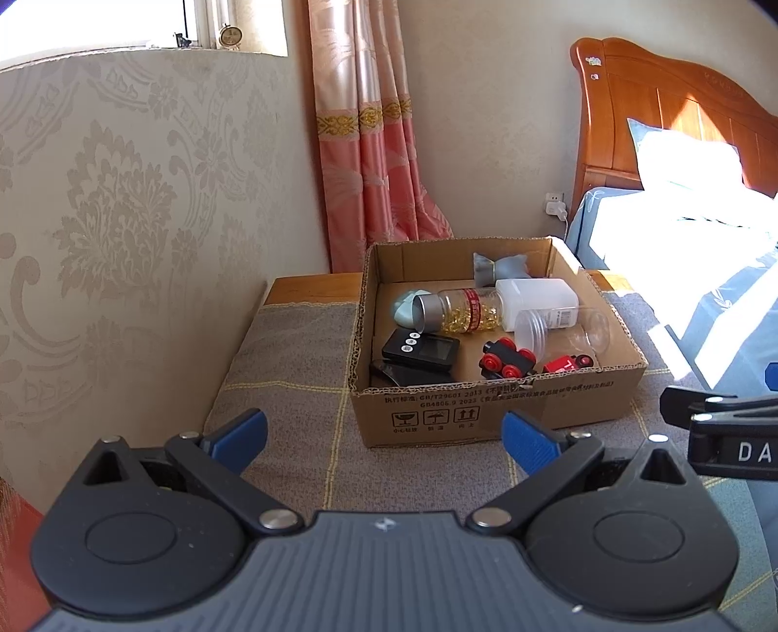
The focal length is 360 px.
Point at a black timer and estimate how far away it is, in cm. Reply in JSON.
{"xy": [421, 348], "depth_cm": 34.9}
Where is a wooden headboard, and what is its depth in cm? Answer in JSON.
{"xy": [657, 122], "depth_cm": 95.4}
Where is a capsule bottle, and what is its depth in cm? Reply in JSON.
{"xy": [462, 311], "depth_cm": 35.8}
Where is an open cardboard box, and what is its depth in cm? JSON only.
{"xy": [486, 409], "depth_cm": 27.0}
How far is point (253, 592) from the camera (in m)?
0.040
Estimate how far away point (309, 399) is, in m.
0.350
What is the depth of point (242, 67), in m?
0.392
